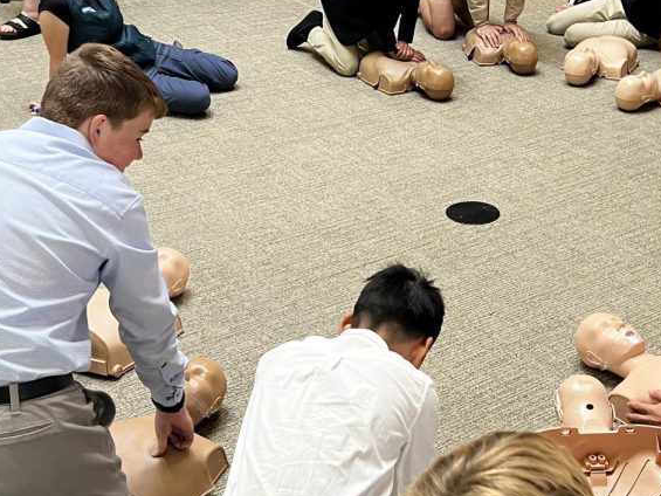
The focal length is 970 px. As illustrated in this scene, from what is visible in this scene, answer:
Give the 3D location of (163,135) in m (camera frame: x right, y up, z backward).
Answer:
(-0.71, 0.48, -4.26)

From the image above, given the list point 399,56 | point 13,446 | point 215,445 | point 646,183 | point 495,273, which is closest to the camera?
point 13,446

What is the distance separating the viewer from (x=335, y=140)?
4176 mm

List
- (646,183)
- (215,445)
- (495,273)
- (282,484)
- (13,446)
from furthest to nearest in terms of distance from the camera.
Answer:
(646,183) > (495,273) > (215,445) > (13,446) > (282,484)

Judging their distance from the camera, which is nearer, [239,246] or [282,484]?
[282,484]

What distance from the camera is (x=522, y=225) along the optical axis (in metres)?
3.44

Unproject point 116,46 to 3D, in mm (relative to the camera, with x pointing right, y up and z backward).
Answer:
(-895, 853, -4210)

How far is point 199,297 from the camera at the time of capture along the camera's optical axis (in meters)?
3.08

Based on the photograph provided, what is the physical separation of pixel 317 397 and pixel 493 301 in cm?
160

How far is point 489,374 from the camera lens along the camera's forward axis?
2.66 meters

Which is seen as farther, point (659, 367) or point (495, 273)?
point (495, 273)

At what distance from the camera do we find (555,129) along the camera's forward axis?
13.9 ft

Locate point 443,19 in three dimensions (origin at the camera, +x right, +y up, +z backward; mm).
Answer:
(634, 1271, -5338)

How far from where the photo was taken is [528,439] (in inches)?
43.2

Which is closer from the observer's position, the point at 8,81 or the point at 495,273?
the point at 495,273

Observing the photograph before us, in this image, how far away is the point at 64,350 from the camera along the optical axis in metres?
1.79

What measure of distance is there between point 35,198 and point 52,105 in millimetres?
235

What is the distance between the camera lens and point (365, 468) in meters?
1.47

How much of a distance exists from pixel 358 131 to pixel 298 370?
2.83m

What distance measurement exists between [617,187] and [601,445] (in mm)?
1882

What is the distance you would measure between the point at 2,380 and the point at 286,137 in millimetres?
2614

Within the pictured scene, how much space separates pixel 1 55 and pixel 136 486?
3567 millimetres

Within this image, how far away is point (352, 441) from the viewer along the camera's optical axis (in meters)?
1.46
